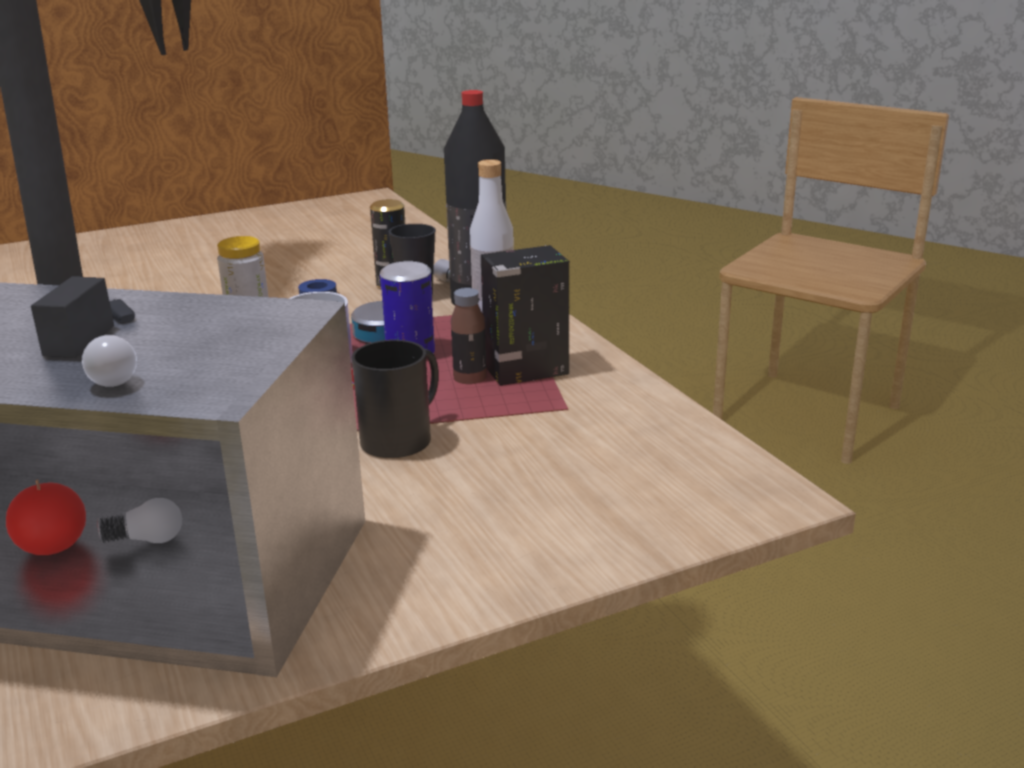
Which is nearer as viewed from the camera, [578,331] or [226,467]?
[226,467]

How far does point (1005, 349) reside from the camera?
3.489 meters

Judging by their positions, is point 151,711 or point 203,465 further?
point 203,465

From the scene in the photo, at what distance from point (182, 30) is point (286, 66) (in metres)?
0.552

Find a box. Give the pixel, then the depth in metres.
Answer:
[72,316], 0.882 metres

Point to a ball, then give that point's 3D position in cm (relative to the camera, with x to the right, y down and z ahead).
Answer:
[109,361], at (-30.6, -1.7, 81.8)

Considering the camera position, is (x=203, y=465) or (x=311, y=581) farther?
(x=203, y=465)

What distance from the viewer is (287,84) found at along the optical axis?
2.039 meters

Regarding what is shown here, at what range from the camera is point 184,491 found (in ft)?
3.681

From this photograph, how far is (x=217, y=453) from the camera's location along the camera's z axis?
1094 millimetres

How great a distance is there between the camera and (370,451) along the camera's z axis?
3.974ft

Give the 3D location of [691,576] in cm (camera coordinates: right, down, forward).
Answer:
(17.1, 18.3, 102.2)

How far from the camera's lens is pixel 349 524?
1.046 metres

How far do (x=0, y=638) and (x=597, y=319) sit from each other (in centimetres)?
297.9

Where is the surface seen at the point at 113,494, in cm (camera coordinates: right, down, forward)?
(-41.5, 11.5, 111.9)

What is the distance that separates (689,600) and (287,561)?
159.6cm

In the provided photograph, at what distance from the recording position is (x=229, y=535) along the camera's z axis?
1.047 m

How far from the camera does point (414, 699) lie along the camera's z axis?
2088mm

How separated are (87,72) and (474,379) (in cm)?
101.6
